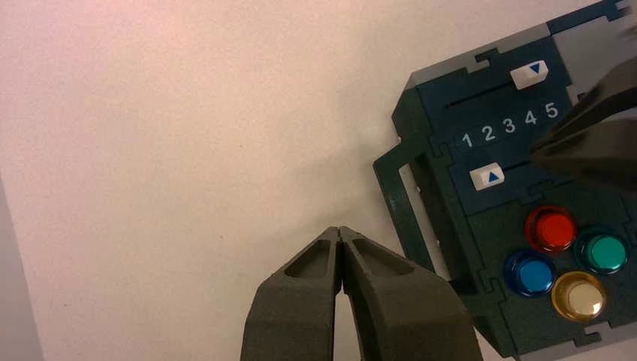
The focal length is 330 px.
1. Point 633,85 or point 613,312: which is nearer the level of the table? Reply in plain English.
Point 613,312 is lower.
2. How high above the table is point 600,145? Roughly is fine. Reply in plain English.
Its height is 166 millimetres.
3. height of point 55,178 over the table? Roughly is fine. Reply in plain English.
It's 0 millimetres up.
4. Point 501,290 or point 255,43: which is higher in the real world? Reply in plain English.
Point 501,290 is higher.
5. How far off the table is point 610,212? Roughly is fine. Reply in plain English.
Its height is 85 millimetres.
